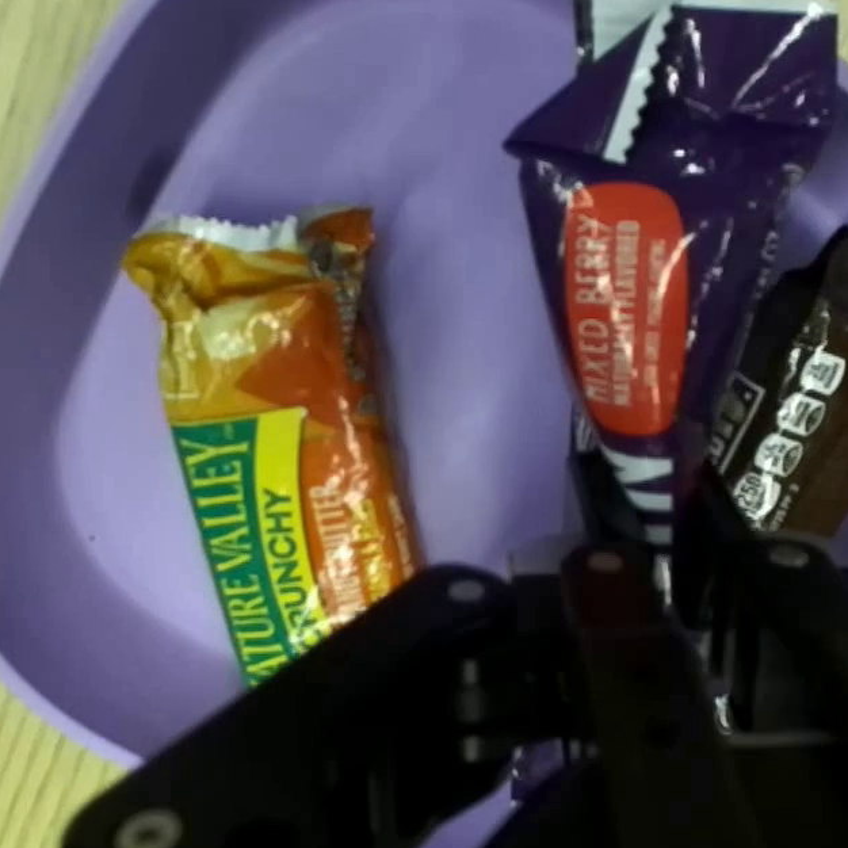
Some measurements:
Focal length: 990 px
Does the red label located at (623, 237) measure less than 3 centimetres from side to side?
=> yes
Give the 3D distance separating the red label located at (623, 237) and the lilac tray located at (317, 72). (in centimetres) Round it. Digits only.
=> 8
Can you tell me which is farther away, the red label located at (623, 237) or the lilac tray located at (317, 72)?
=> lilac tray
